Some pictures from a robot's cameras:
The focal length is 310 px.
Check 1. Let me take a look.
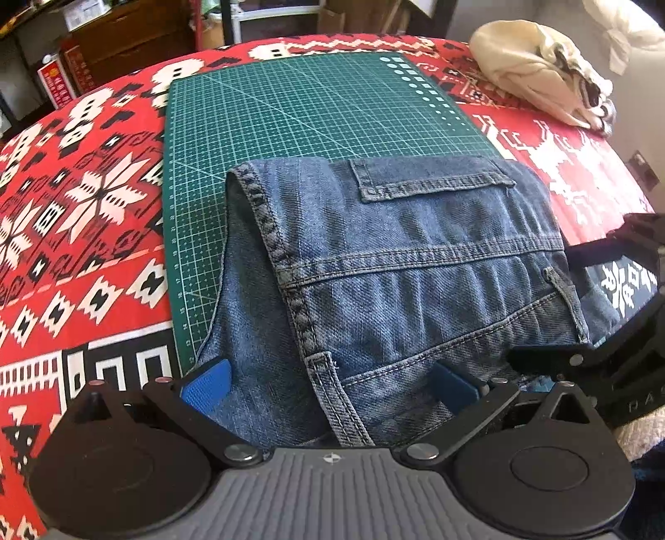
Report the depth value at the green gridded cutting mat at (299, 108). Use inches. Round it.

Estimated at 10 inches.

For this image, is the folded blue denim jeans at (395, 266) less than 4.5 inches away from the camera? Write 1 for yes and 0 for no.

0

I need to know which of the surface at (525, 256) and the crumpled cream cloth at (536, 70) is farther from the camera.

The crumpled cream cloth at (536, 70) is the more distant one.

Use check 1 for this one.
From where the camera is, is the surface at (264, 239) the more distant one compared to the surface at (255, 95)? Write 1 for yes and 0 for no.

0

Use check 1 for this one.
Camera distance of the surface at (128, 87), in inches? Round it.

About 11 inches from the camera.

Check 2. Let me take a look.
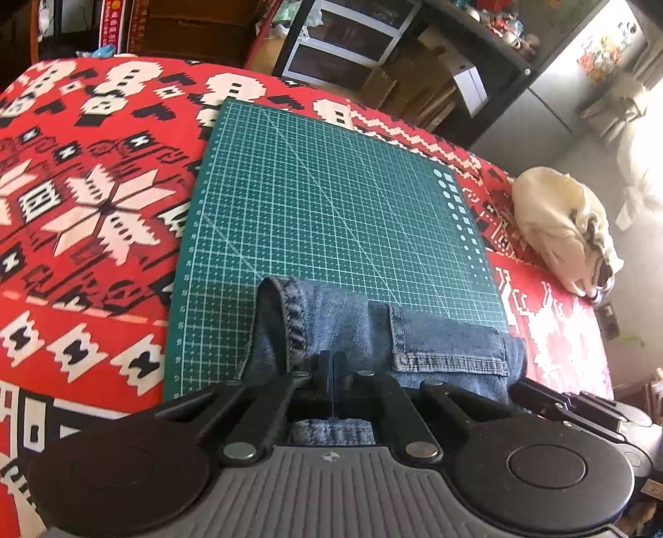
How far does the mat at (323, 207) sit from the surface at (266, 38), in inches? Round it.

roughly 45 inches

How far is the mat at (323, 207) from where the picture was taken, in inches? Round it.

Approximately 10 inches.

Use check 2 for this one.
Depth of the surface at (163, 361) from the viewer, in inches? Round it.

6 inches, roughly.

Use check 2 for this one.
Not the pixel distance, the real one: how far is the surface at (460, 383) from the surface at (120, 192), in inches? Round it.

roughly 11 inches

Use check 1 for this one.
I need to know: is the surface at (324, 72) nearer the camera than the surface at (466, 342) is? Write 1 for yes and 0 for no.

0

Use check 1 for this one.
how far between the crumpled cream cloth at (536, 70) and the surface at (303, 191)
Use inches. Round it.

They're about 15 inches apart.

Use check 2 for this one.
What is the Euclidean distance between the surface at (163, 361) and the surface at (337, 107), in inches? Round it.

14 inches

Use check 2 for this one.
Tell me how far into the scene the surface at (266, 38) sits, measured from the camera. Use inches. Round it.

Its depth is about 35 inches.

